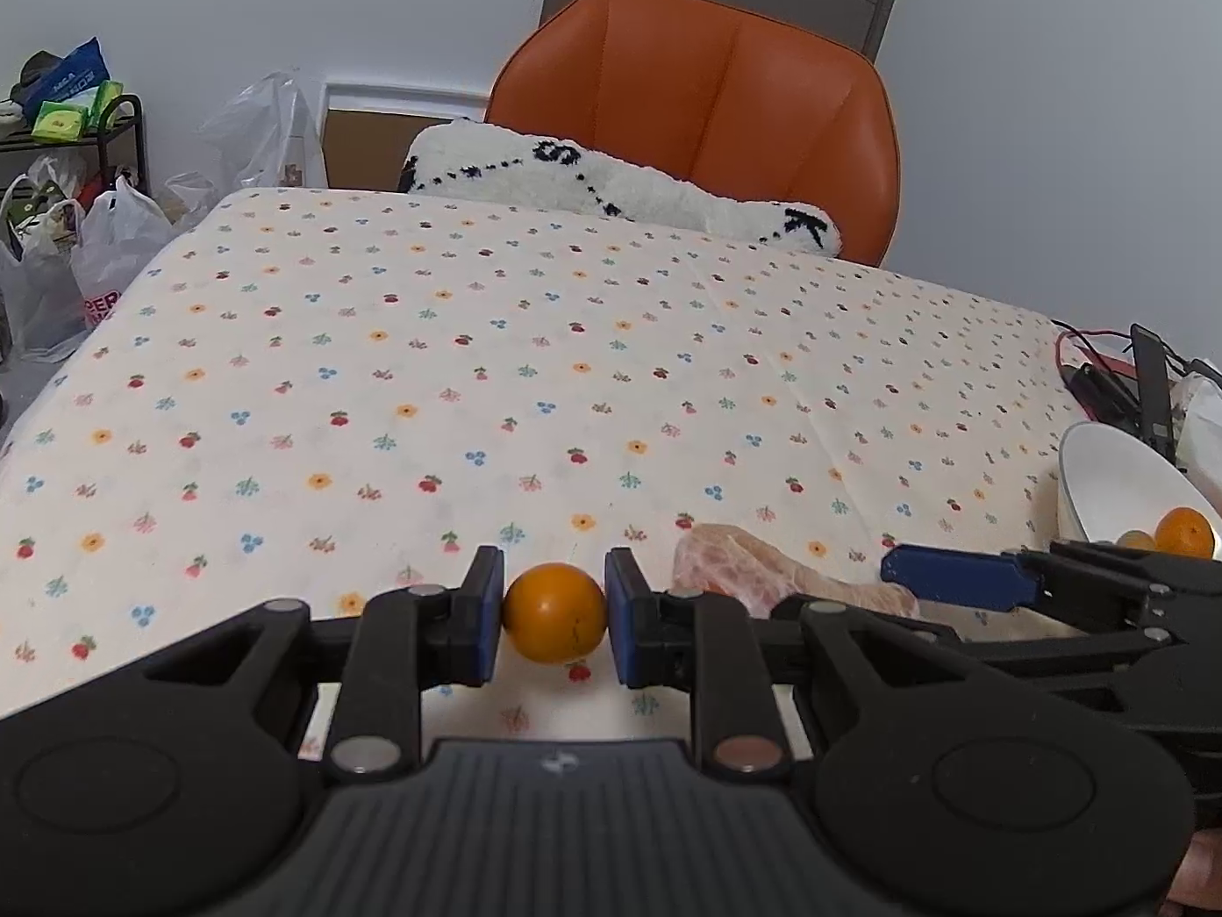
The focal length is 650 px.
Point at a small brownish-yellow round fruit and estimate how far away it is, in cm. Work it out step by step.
Position in the image: (553, 608)
Endpoints: (554, 562), (554, 663)
Apparent size = 663 - 562 = 101 px
Physical size ~ 2.2 cm
Depth = focal length * physical size / apparent size = 650 * 2.2 / 101 = 14.2 cm
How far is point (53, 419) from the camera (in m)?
0.197
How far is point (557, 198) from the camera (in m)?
0.646
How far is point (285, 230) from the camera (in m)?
0.339
